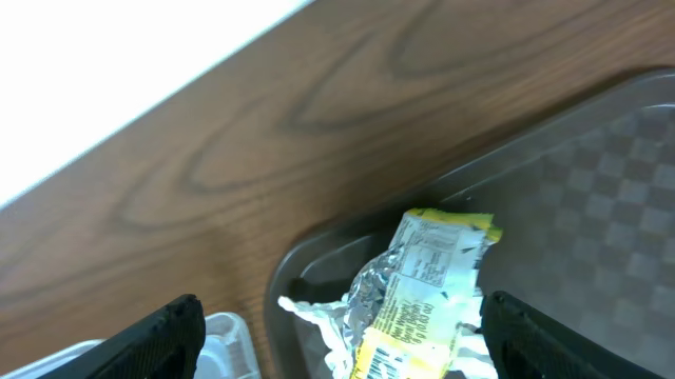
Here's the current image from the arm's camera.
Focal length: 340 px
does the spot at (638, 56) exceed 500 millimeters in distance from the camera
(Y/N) N.
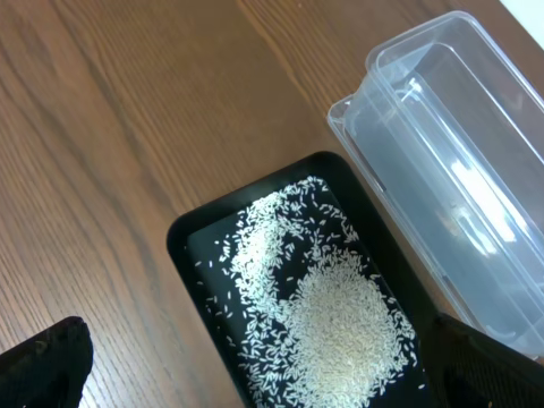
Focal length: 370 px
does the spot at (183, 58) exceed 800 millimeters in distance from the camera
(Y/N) N.
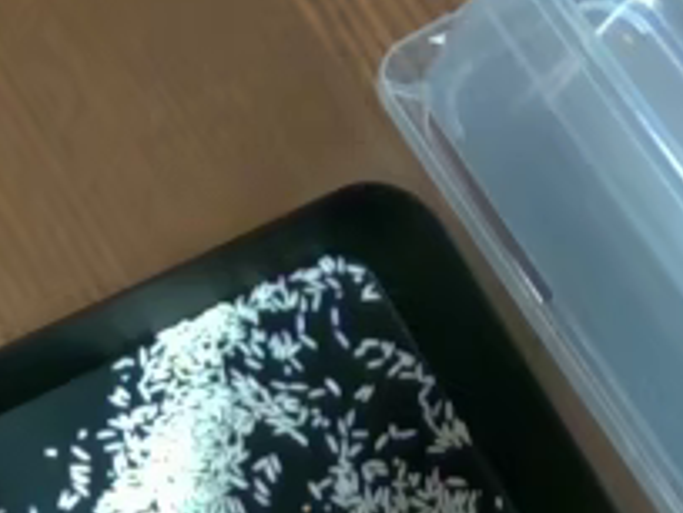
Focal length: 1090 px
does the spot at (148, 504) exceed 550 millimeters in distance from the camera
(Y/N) N.
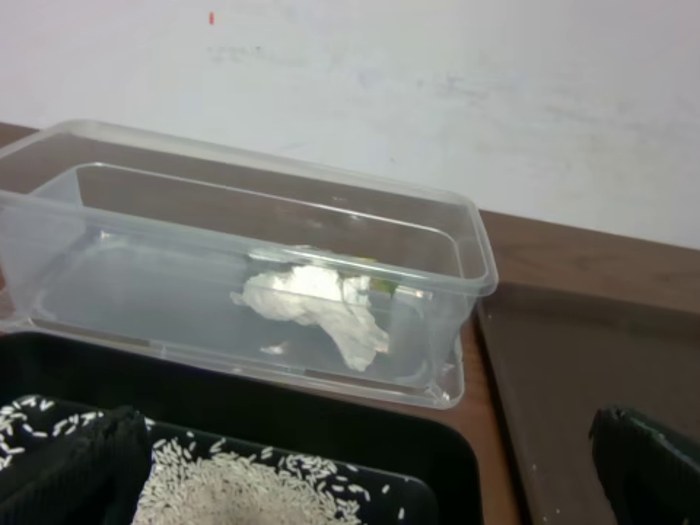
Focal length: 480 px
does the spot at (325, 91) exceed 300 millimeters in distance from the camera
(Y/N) Y.
